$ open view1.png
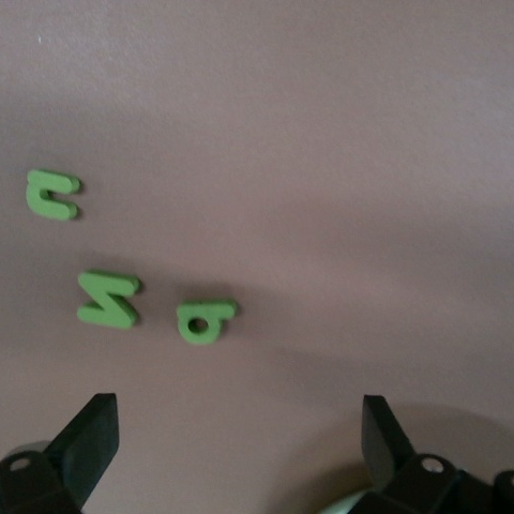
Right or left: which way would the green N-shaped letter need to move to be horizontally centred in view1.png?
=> right
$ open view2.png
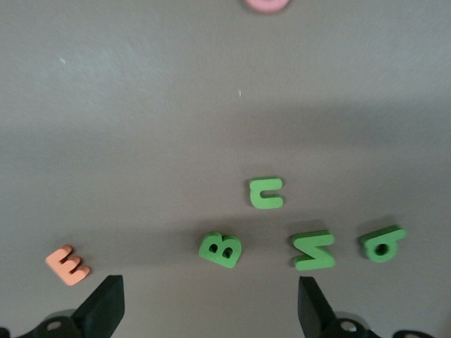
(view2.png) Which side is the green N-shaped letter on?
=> right
